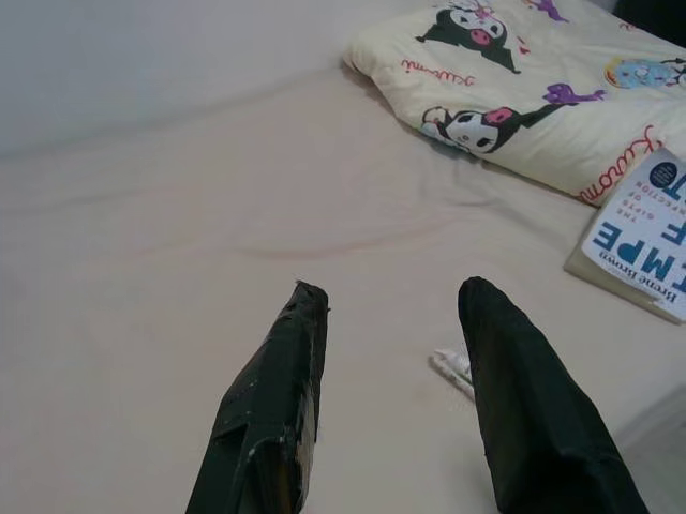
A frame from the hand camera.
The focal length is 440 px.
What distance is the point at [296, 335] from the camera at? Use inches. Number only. 3.1
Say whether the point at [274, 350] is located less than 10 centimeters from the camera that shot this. Yes.
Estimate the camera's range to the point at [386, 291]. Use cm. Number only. 57.6
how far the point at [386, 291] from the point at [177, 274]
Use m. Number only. 0.290
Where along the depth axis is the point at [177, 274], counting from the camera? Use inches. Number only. 23.9
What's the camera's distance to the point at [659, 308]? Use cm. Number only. 53.4
